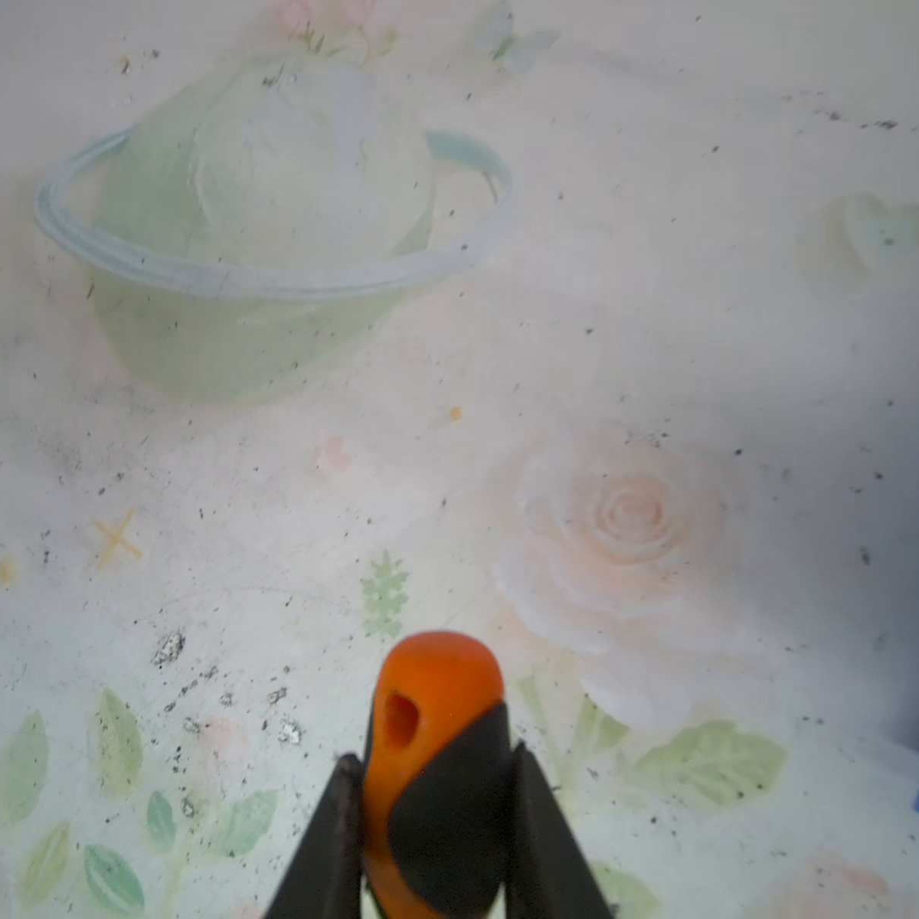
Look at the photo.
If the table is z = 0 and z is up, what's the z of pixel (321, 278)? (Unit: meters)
0.000 meters.
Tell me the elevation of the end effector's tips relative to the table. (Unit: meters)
0.117 meters.
